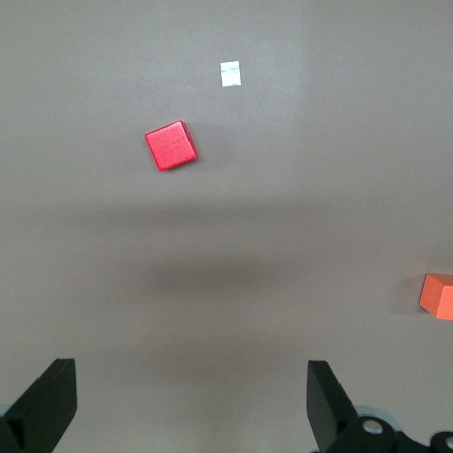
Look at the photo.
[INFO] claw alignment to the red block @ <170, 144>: 1.9 inches to the left; 5.0 inches up
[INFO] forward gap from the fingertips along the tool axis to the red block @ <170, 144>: 12.7 inches
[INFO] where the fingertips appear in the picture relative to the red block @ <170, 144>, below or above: below
